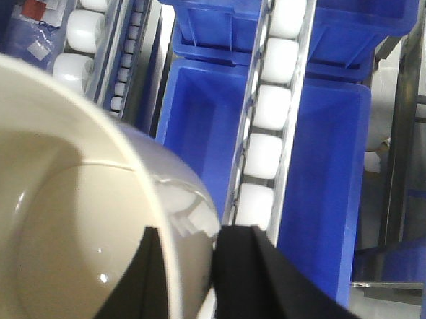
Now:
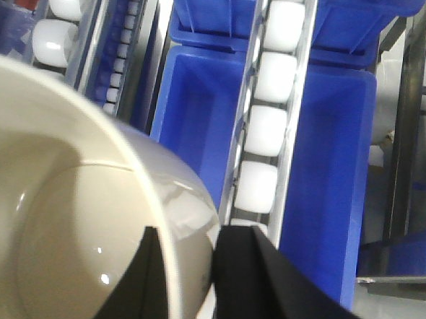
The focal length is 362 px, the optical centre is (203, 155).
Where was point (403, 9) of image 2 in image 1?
[395, 30]
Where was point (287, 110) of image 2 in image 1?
[282, 137]
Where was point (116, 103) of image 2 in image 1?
[120, 111]
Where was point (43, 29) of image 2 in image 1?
[63, 62]
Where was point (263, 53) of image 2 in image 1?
[261, 85]
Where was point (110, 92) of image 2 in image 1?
[114, 101]
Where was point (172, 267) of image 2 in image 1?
moved
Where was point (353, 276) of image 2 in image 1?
[348, 281]
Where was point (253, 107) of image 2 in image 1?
[252, 134]
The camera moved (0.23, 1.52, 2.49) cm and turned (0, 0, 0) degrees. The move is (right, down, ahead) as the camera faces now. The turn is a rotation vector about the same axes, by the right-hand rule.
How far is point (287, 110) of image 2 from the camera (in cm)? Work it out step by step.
Match in image 1: (282, 137)
Lens distortion: small
Without the rotation = (282, 137) rotated by (0, 0, 0) degrees = (282, 137)
Shift in y = 137 - 110 = 27 px
Pixels from centre = 137 - 155 = -18 px
Depth = (focal length × move down - pixels from centre × move ahead) / shift = (362 × 1.52 - (-18) × 2.49) / 27 = (550.24 - (-44.82)) / 27 = 595.06 / 27 = 22.0 cm
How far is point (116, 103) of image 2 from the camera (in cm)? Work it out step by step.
Match in image 1: (120, 111)
Lens distortion: small
Without the rotation = (120, 111) rotated by (0, 0, 0) degrees = (120, 111)
Shift in y = 111 - 103 = 8 px, too small to triangulate
Depth ≈ 80.0 cm
